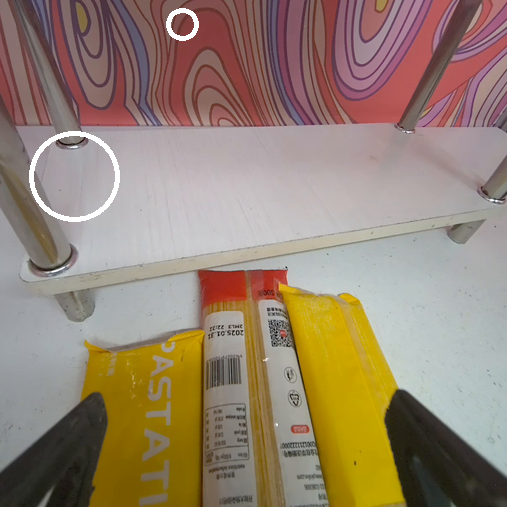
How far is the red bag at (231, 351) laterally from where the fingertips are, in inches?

left: 0.3

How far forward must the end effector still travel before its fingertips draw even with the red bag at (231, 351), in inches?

3.9

